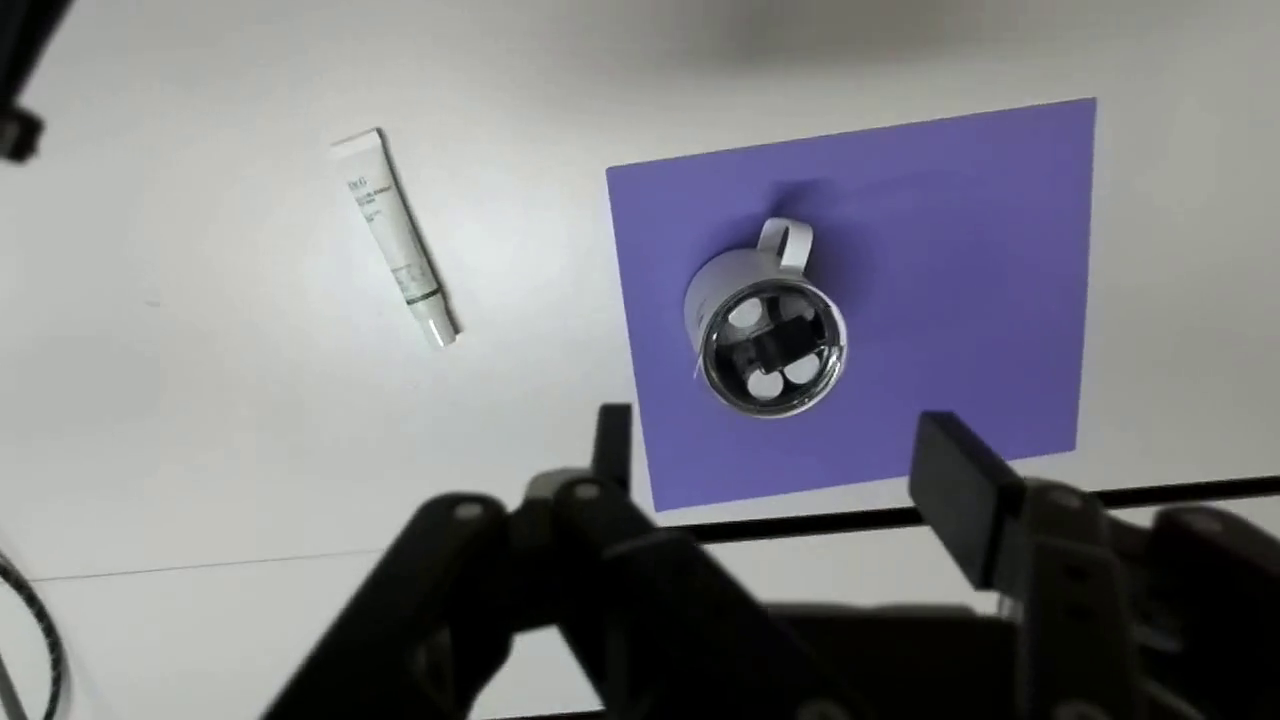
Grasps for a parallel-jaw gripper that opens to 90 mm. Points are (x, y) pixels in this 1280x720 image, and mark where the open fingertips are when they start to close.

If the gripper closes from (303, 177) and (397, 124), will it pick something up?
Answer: No

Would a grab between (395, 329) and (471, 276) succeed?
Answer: Yes

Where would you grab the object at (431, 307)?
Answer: [[375, 262], [438, 242]]

